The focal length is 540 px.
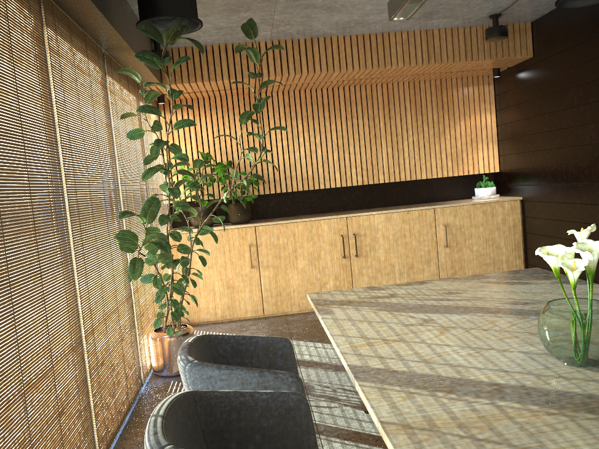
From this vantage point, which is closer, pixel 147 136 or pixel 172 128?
pixel 147 136

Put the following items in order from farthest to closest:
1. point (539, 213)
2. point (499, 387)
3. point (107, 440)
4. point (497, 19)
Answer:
point (539, 213) > point (497, 19) > point (107, 440) > point (499, 387)

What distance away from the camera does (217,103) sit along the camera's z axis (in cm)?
767

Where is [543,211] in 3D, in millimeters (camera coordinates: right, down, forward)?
(3148, -167, 7029)

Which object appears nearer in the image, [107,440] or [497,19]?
[107,440]

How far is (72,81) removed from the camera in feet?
12.4

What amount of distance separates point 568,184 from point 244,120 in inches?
156

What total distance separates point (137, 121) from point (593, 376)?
5.19 metres

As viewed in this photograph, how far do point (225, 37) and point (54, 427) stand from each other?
469cm

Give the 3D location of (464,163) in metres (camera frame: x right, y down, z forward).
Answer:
(2.45, -0.91, 8.06)

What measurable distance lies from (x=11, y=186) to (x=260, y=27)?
4.00m

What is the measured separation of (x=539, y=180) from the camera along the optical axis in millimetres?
7043

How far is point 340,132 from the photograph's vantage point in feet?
25.8

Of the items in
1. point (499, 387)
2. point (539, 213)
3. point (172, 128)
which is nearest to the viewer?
point (499, 387)

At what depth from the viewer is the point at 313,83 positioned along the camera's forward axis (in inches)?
289

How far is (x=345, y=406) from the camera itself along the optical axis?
422 cm

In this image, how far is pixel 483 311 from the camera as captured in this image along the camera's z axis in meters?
3.10

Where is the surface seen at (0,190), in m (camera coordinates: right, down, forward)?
(-1.39, -0.16, 2.52)

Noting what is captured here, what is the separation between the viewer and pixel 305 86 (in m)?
7.50

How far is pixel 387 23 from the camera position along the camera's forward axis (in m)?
6.31

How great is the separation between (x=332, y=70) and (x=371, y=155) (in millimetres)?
1682

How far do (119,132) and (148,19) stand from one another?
1346 millimetres

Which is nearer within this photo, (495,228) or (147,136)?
(147,136)
